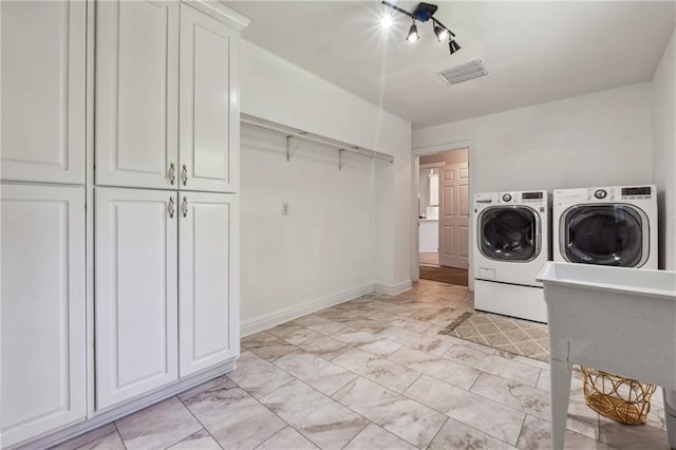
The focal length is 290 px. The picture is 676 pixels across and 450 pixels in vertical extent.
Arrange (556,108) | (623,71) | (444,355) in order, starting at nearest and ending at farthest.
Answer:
(444,355)
(623,71)
(556,108)

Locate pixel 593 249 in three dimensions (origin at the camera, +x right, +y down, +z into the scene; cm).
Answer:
(237, 23, 272)

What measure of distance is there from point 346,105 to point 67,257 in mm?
2762

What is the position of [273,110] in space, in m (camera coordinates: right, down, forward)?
(-0.55, -0.98, 2.50)

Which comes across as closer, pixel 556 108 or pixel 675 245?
pixel 675 245

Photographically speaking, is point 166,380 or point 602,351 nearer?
point 602,351

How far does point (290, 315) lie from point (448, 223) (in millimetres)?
4245

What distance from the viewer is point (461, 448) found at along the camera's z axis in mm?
1339

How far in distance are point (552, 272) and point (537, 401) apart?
2.67ft

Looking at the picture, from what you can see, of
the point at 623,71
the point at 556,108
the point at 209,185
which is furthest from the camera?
the point at 556,108

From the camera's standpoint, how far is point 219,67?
1845mm

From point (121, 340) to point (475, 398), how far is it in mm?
1958

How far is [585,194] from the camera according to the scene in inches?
106

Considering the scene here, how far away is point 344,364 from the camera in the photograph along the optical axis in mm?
2105

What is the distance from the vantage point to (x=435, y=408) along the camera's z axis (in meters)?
1.63

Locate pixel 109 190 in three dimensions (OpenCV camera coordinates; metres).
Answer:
(-1.13, -0.17, 1.45)

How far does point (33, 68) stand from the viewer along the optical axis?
1235 millimetres

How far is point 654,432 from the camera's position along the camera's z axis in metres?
1.45

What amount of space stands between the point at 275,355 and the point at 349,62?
8.29ft

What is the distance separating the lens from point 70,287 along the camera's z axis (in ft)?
4.39

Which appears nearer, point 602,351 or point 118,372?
point 602,351

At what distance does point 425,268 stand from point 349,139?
3608 millimetres

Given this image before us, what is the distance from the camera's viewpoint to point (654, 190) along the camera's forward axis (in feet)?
7.88
